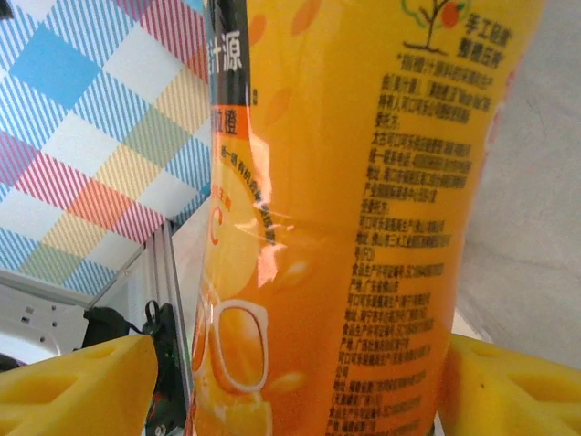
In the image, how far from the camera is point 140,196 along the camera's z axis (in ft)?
2.26

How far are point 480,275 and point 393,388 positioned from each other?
0.27 m

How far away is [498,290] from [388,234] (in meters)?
0.27

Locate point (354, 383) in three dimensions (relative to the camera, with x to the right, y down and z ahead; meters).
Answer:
(0.012, 0.031, 0.067)

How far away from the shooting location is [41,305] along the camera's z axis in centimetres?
37.9

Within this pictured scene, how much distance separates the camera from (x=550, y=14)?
36.9 cm

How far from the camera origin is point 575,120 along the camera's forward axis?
0.998ft

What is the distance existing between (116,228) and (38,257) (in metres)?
0.16

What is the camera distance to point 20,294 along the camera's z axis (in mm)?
366

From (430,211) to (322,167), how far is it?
0.070 feet

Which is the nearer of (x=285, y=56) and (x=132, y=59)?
(x=285, y=56)

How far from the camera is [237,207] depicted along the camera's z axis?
6.9cm

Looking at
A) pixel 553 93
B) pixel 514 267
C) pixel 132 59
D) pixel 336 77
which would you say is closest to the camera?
pixel 336 77

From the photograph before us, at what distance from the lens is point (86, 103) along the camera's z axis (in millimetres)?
561

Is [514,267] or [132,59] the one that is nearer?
[514,267]

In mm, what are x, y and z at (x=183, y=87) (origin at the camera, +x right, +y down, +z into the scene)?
(-180, -219, 597)

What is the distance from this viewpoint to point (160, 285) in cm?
62.7

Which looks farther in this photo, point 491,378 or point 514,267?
point 514,267

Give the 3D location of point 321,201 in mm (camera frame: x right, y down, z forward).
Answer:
(5, -3, 62)

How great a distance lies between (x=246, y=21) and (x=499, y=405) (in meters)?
0.08

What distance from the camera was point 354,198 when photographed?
6.2cm

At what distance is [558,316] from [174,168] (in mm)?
612

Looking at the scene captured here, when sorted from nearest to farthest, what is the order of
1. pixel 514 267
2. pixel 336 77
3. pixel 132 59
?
pixel 336 77
pixel 514 267
pixel 132 59
